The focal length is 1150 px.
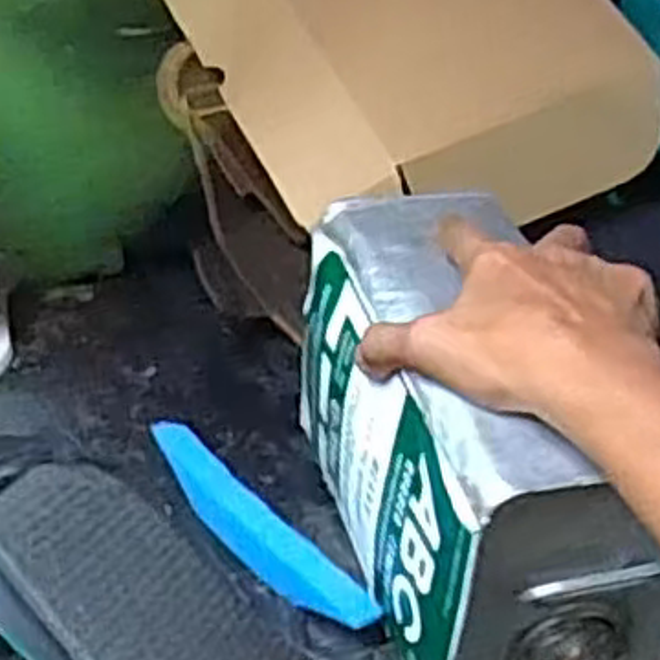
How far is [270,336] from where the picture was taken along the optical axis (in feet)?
2.519

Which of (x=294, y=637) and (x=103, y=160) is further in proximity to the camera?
(x=103, y=160)

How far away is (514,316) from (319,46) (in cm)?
35.3

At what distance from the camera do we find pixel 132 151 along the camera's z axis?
2.696ft

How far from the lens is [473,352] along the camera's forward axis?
0.453 metres

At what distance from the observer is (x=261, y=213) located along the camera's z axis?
760 millimetres

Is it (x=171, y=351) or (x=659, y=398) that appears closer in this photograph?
(x=659, y=398)

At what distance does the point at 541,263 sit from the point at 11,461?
23.1 cm

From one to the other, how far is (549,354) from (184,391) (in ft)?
1.127

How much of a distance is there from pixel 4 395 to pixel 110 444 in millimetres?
80

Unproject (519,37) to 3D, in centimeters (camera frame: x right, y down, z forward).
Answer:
(12.5, -19.2, 74.6)

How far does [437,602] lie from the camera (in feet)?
1.592

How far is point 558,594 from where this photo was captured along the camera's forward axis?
46.0 cm

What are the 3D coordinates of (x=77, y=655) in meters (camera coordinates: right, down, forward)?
(-0.073, 0.094, 0.334)

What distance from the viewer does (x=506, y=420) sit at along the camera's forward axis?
1.494ft

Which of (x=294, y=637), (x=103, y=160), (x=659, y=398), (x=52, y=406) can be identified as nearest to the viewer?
(x=659, y=398)

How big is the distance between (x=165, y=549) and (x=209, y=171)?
404 millimetres

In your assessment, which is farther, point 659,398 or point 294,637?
point 294,637

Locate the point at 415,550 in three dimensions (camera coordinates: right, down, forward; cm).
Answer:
(3.7, 9.5, 50.0)

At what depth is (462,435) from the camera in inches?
18.08

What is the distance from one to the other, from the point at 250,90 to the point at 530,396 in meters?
0.384

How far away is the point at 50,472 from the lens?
375 millimetres

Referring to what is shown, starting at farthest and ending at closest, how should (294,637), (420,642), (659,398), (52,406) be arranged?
(52,406)
(294,637)
(420,642)
(659,398)
